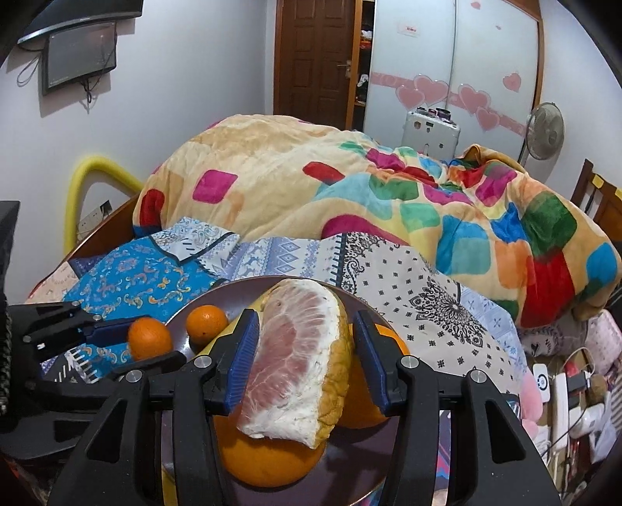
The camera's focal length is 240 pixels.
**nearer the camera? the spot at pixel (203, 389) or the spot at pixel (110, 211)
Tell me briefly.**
The spot at pixel (203, 389), by the look of it.

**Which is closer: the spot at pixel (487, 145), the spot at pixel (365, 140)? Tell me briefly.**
It's the spot at pixel (365, 140).

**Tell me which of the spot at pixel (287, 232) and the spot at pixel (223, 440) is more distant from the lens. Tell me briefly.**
The spot at pixel (287, 232) is further away.

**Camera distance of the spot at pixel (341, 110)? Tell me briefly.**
That's 2.082 m.

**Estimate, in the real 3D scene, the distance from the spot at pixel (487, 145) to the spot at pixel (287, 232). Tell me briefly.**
I get 1.932 m.

